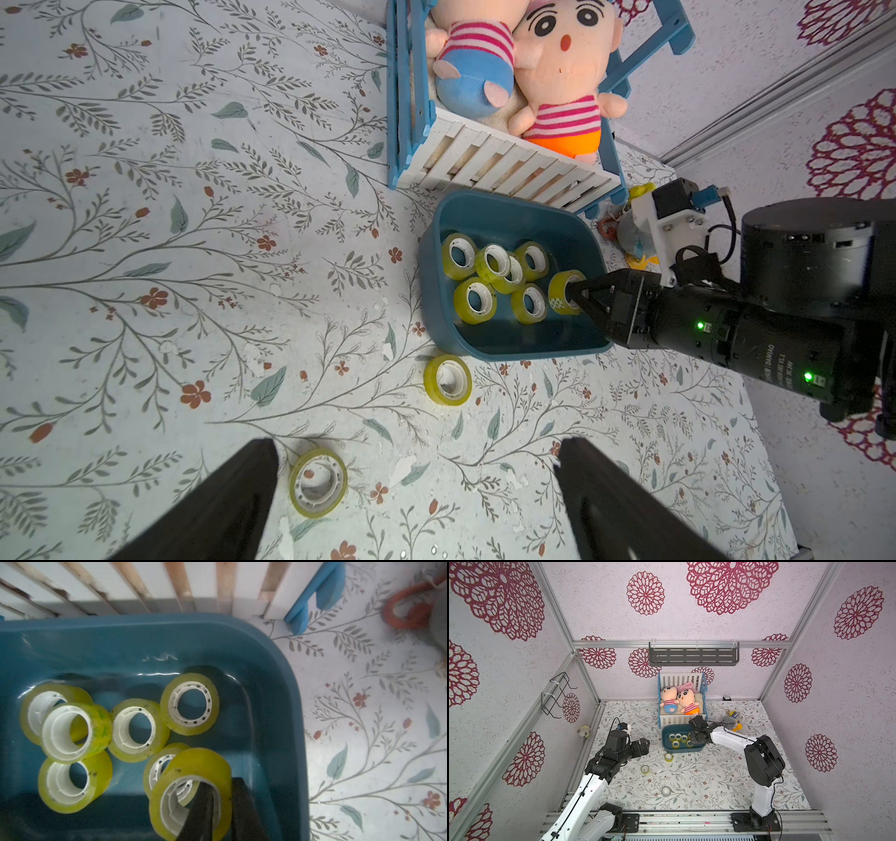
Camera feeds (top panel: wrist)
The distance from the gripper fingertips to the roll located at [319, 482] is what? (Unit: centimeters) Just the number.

20.6

